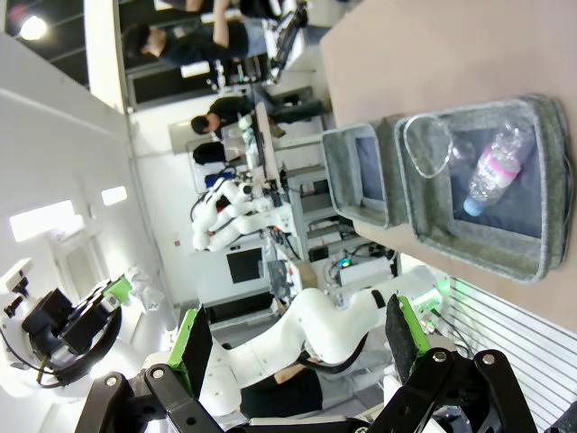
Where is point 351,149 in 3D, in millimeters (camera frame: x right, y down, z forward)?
(172, -200, 871)

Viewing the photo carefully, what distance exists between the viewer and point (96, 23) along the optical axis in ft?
15.680

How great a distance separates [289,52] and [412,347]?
1713 mm

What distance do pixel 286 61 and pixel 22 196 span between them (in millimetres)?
2110

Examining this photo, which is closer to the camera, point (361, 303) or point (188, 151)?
point (361, 303)

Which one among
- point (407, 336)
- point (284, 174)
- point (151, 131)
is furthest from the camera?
point (151, 131)

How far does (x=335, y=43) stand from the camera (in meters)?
0.800

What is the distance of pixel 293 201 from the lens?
2.244 meters

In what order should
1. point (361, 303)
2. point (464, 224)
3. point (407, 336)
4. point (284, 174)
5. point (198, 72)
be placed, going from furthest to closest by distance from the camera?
point (198, 72) → point (284, 174) → point (361, 303) → point (464, 224) → point (407, 336)

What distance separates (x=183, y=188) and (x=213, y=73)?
230.6 centimetres

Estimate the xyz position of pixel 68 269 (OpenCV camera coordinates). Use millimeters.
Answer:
(-1927, 407, 2454)

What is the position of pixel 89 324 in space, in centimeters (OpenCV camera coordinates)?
(-21.6, 11.0, 30.4)

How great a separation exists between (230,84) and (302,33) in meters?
4.104

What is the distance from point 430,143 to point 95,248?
362.2 centimetres

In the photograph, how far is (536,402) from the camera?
0.510 metres

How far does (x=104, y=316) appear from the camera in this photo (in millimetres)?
313

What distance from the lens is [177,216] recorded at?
6335 mm

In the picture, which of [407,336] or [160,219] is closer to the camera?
[407,336]

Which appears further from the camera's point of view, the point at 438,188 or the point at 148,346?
the point at 148,346

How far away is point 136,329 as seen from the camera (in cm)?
390.8

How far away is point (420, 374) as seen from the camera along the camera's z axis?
8.9cm

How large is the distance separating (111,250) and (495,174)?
13.868 feet

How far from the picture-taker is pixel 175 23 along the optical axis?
18.206 ft
